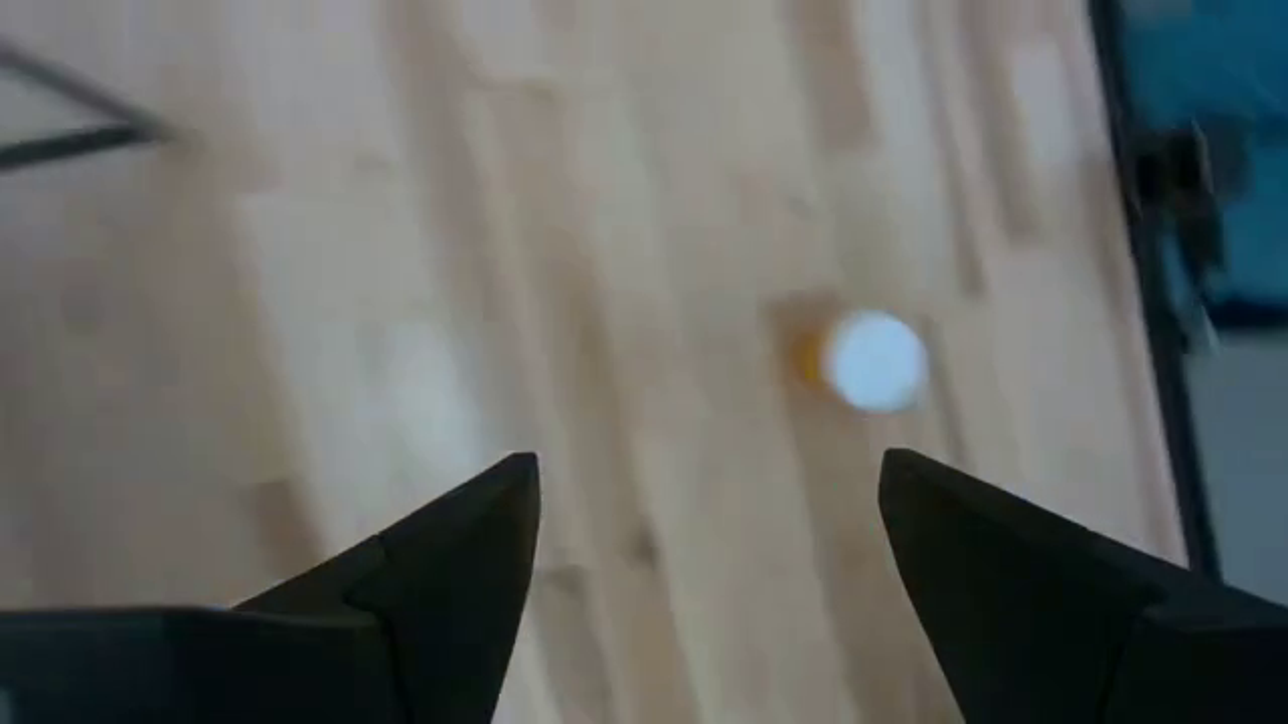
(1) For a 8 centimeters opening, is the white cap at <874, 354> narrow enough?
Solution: yes
